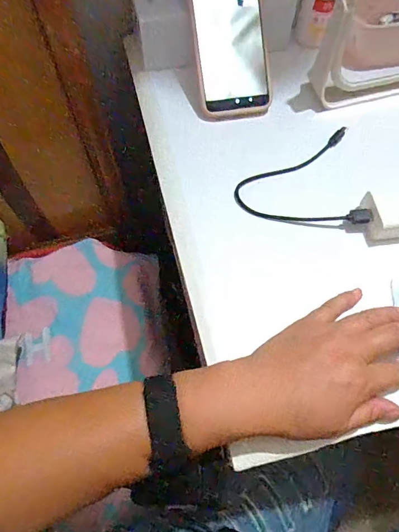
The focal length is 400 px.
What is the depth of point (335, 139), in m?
0.41
